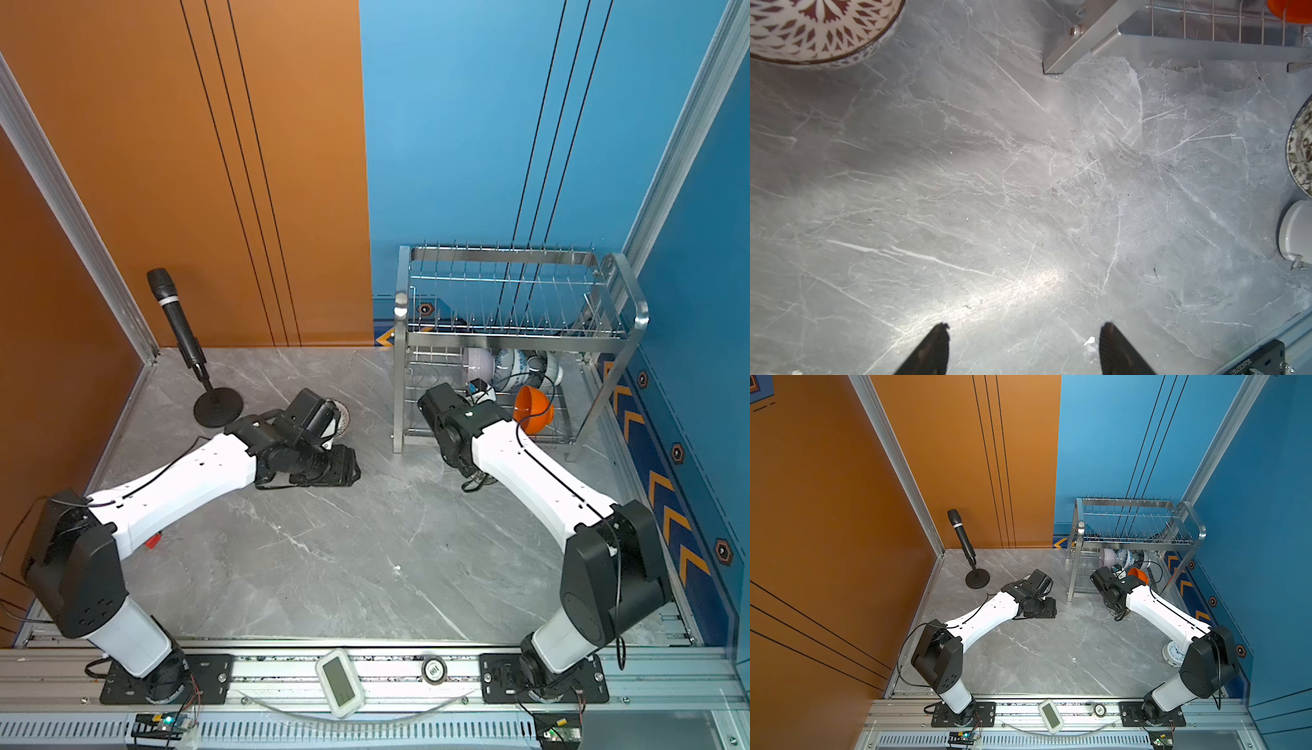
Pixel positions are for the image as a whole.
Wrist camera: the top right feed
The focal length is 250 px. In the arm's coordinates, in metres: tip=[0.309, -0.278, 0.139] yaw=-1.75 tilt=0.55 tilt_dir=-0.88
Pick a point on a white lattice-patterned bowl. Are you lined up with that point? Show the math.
White lattice-patterned bowl: pixel (793, 21)
Going straight down, the gripper lands at: (973, 255)
Offset right in the picture: about -0.107 m
Offset up in the picture: about 0.147 m
Picture right, in the arm's axes = (cos(yaw), sin(yaw)) = (cos(-1.75), sin(-1.75)) = (-0.178, -0.984)
Picture up, in the arm's axes = (-sin(yaw), cos(yaw)) = (0.984, -0.178)
Move = offset right * picture right + offset up * picture up = -0.107 * (-0.178, -0.984) + 0.147 * (0.984, -0.178) = (0.164, 0.079) m
Target = tip + move = (0.309, -0.278) + (0.164, 0.079) = (0.473, -0.199) m
Distance to move = sqrt(0.164^2 + 0.079^2) = 0.182 m
Lined up (within 0.02 m)? 0.182 >= 0.02, so no
